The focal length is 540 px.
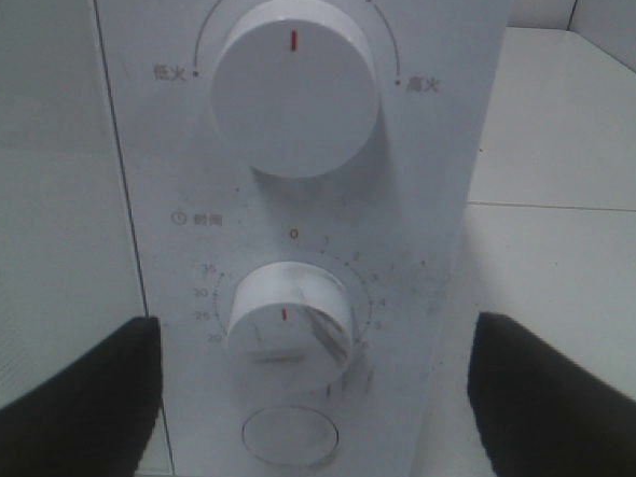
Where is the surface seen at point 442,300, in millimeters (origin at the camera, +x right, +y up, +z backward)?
(38, -19, -166)

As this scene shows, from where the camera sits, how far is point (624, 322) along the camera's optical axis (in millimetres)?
338

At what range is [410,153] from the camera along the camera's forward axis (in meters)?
0.139

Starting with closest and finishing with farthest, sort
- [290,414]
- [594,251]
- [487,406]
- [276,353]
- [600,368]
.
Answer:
[487,406] → [276,353] → [290,414] → [600,368] → [594,251]

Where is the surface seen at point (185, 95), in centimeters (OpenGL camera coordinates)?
(-3.3, 3.6, -13.2)

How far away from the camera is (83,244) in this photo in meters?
0.159

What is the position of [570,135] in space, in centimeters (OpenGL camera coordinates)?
(26.8, 11.0, -57.3)

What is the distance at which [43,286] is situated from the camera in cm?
16.9

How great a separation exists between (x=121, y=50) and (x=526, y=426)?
11.8cm

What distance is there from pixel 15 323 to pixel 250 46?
0.128m

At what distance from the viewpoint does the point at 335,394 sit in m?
0.191

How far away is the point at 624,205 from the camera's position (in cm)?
45.4

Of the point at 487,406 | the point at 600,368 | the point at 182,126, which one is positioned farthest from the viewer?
the point at 600,368

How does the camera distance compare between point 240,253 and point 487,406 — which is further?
point 240,253

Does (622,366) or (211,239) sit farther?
(622,366)

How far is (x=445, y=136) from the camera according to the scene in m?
0.136

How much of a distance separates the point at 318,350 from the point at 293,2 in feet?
0.304

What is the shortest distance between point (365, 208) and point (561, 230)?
1.060ft

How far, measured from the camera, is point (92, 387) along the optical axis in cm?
8.7

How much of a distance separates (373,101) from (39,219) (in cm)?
10.3

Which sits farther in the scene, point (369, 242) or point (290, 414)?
point (290, 414)

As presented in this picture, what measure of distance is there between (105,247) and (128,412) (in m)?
0.071

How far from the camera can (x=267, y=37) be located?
0.353 ft
